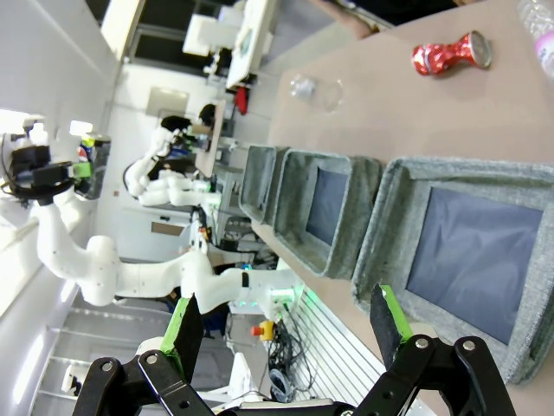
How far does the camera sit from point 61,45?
244.6 centimetres

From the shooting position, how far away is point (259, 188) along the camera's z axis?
1115 mm

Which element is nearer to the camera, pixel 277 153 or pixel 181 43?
pixel 277 153

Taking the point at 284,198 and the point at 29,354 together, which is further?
the point at 29,354

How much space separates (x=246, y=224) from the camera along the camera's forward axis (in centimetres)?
250.4

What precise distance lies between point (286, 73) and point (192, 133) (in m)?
1.687

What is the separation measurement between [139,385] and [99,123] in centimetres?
574.2

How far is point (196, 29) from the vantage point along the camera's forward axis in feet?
13.863

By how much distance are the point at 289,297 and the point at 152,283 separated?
0.466 meters

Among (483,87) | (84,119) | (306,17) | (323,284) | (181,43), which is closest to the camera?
(483,87)

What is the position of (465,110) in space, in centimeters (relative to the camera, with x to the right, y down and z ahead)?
(27.0, -14.7, 37.7)

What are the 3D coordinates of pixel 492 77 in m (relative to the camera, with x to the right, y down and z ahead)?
(0.294, -0.185, 0.329)

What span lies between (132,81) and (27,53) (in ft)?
12.323

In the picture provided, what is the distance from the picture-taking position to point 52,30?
6.961ft

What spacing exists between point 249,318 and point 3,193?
2797 millimetres

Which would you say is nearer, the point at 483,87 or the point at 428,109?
the point at 483,87

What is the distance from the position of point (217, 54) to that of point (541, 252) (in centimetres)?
529.0

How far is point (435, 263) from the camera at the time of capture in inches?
15.69

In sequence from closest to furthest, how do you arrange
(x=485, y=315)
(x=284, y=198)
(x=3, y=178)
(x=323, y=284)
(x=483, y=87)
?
(x=485, y=315) → (x=483, y=87) → (x=3, y=178) → (x=323, y=284) → (x=284, y=198)

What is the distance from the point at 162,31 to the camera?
17.048 feet

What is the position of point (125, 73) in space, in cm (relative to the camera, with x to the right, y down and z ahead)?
(-285.8, -270.2, 520.2)

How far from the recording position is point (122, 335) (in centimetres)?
363.0

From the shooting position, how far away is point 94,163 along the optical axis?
0.451m
